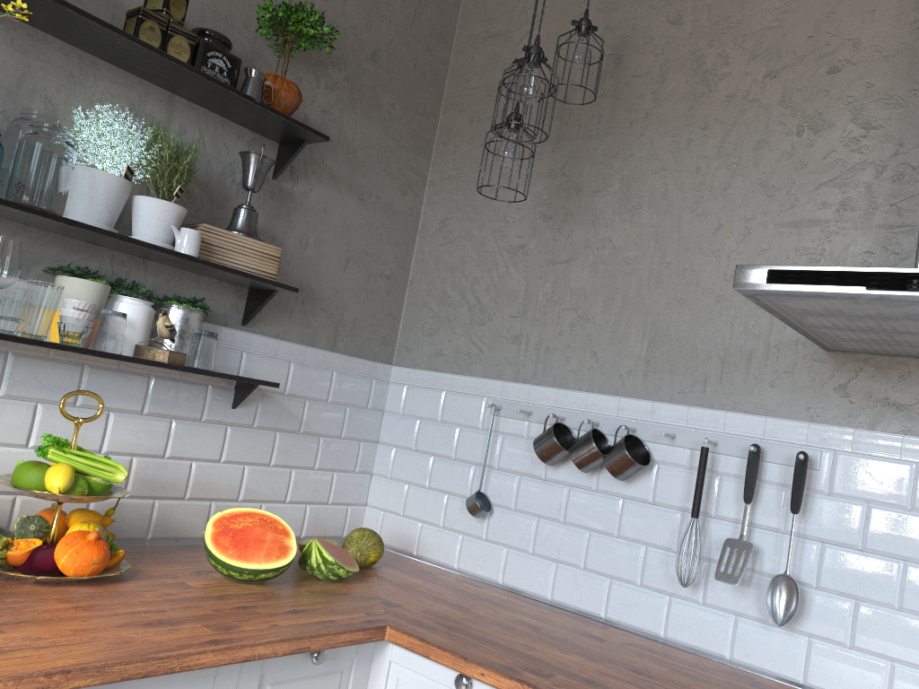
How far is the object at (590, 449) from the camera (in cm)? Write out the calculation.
Opposite edges: (599, 430), (578, 468)
Actual size ≈ 13.2 cm
Size in pixels = √((599 − 578)² + (468 − 430)²) = 43 px
Focal length ≈ 790 px
Depth = focal length × actual size / size in pixels = 790 × 13.2 / 43 = 242.5 cm
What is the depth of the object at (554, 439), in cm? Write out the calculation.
Opposite edges: (564, 424), (543, 462)
Actual size ≈ 13.8 cm
Size in pixels = √((564 − 543)² + (462 − 424)²) = 43 px
Depth = focal length × actual size / size in pixels = 790 × 13.8 / 43 = 253.5 cm
